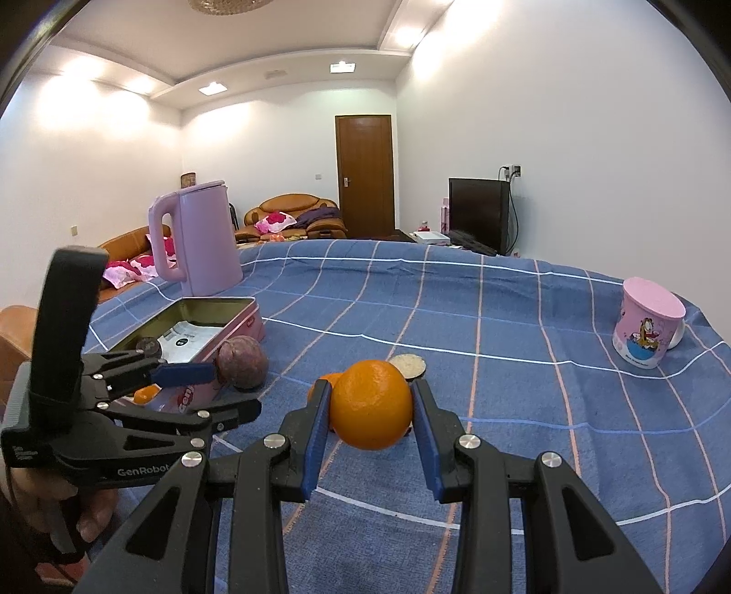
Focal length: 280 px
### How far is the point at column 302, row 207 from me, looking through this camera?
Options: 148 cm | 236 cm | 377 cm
377 cm

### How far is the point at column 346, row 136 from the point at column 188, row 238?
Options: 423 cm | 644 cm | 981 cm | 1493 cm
423 cm

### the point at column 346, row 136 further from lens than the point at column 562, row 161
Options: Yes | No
Yes

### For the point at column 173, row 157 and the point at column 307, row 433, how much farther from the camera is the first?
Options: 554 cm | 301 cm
301 cm

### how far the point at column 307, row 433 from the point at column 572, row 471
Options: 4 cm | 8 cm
8 cm

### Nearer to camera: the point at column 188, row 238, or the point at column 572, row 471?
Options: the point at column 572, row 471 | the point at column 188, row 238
the point at column 572, row 471

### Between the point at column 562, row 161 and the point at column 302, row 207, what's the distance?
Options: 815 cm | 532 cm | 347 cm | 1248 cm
347 cm

